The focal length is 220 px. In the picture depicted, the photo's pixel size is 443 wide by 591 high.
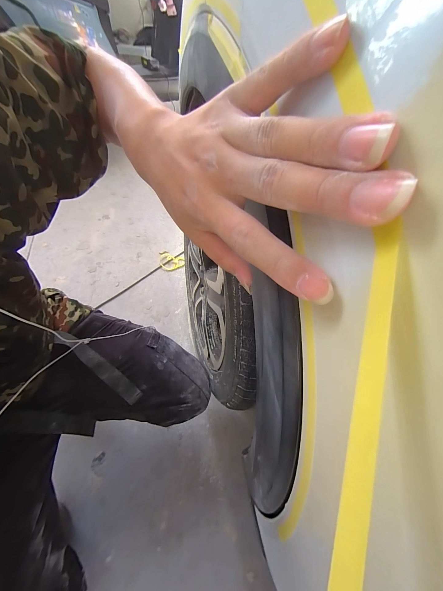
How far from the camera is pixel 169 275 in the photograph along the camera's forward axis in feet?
3.21

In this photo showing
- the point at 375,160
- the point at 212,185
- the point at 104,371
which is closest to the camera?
the point at 375,160

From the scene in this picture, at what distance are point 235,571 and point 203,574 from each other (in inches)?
3.04

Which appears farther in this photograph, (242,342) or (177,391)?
(177,391)

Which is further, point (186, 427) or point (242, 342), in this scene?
point (186, 427)

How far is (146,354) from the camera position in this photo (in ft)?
1.69

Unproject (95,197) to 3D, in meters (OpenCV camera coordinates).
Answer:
(-0.720, -0.558, 1.182)

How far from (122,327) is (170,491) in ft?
1.62

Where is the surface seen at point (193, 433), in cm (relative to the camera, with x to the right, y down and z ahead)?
(-9.1, 43.0, 71.2)

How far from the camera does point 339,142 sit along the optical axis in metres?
0.07

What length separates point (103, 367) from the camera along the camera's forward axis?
463mm

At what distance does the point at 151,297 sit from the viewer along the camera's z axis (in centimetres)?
90.9

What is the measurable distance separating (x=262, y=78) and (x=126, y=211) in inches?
48.25

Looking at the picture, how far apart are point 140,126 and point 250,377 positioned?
1.161 feet

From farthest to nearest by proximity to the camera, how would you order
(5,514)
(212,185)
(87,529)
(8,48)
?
(87,529)
(5,514)
(8,48)
(212,185)

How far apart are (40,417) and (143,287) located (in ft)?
1.96

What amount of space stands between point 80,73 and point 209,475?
0.89 m

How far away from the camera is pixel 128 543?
1.914 ft

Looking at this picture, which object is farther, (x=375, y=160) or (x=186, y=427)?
(x=186, y=427)

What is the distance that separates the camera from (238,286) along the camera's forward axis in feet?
1.06

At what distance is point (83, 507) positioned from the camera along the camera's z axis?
59.7 centimetres

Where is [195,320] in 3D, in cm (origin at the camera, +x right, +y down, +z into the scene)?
(-10.0, 8.6, 79.9)

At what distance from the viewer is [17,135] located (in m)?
0.18
